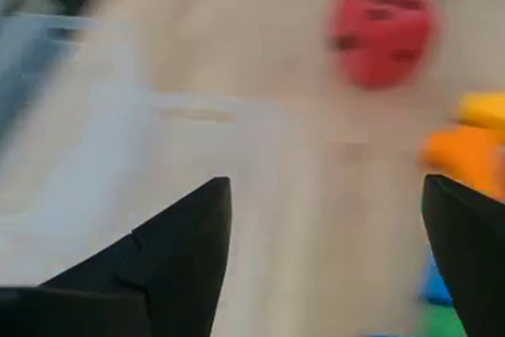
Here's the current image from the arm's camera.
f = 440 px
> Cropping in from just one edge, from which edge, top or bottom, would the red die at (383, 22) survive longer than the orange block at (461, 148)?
Bottom
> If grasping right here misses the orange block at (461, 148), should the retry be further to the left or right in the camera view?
Right
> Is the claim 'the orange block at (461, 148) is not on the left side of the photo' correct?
Yes
